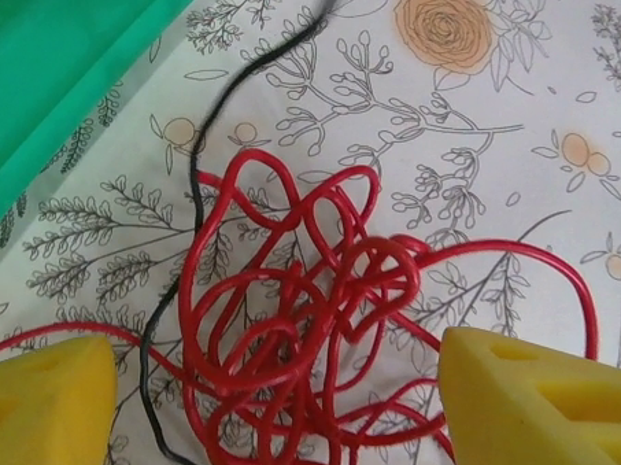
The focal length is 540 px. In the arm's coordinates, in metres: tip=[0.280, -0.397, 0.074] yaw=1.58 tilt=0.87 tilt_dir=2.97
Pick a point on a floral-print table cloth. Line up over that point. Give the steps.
Floral-print table cloth: at (502, 59)
Spot straight below the gripper: (238, 366)
Offset right in the picture ≈ 0.100 m
Offset up in the picture ≈ 0.106 m
Picture right, in the arm's axes = (cos(yaw), sin(yaw)) = (cos(1.58), sin(1.58)) = (-0.009, 1.000)
Picture up, in the arm's axes = (-sin(yaw), cos(yaw)) = (-1.000, -0.009)
Move = offset right × picture right + offset up × picture up = 0.100 × (-0.009, 1.000) + 0.106 × (-1.000, -0.009) = (-0.107, 0.099) m
Target = tip + move = (0.280, -0.397) + (-0.107, 0.099) = (0.173, -0.298) m
Length of the move = √((-0.107)² + 0.099²) = 0.146 m
Lined up already (within 0.02 m)? 0.146 ≥ 0.02, so no
